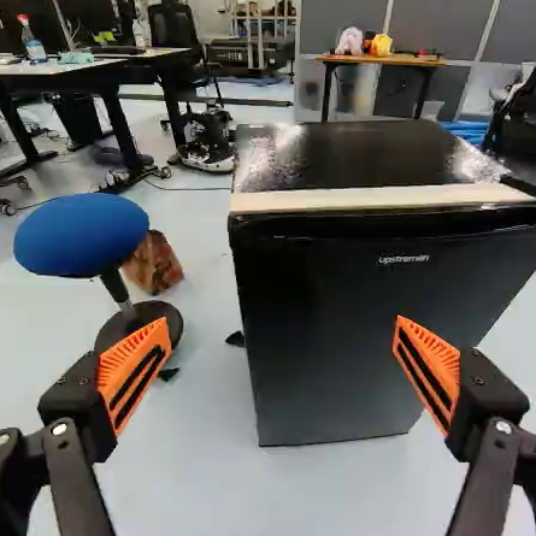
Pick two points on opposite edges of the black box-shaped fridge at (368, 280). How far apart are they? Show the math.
True span ≈ 45.0 cm
Edge pixels: (237, 288), (534, 271)
Apparent span = sqrt((534 - 237)^2 + (288 - 271)^2) = 297 px
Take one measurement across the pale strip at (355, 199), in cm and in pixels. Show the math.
True span ≈ 41.2 cm
Edge pixels: (230, 204), (524, 193)
Apparent span = sqrt((524 - 230)^2 + (204 - 193)^2) = 294 px
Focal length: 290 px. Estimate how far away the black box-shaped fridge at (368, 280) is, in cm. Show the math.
Depth = focal length * true span / apparent span = 290 * 45.0 / 297 = 43.9 cm
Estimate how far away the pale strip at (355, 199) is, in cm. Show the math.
Depth = focal length * true span / apparent span = 290 * 41.2 / 294 = 40.6 cm
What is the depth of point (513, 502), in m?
0.74
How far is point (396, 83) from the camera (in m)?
2.75
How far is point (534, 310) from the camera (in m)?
1.23
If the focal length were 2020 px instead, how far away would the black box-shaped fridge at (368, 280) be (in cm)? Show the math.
Depth = focal length * true span / apparent span = 2020 * 45.0 / 297 = 306.1 cm
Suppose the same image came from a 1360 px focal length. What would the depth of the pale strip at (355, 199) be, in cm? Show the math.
Depth = focal length * true span / apparent span = 1360 * 41.2 / 294 = 190.6 cm
